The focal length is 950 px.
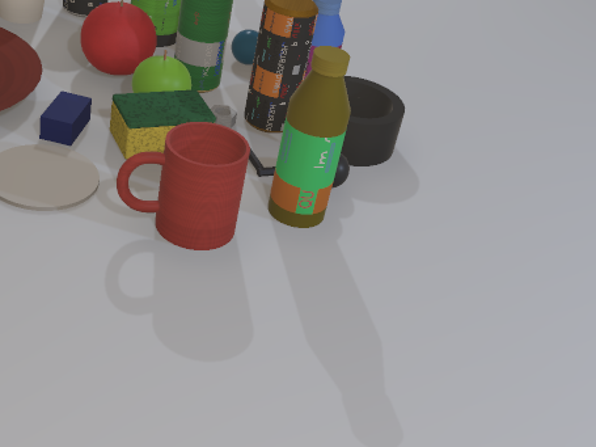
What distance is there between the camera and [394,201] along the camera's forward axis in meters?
0.90

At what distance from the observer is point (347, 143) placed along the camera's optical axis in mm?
925

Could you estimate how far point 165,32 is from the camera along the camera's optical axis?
106.8cm

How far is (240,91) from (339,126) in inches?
10.48

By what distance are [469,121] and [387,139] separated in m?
0.17

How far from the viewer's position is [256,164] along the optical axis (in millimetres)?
897

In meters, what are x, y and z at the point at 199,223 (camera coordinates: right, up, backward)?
(-0.080, 0.000, -0.766)

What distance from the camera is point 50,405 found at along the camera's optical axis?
0.62 m

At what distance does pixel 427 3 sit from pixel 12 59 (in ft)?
2.06

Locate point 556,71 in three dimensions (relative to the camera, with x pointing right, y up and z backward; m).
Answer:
(0.328, 0.194, -1.225)

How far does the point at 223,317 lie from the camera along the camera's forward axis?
2.365 ft

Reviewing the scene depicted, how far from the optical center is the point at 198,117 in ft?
2.89

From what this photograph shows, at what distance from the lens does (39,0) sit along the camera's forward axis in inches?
41.59
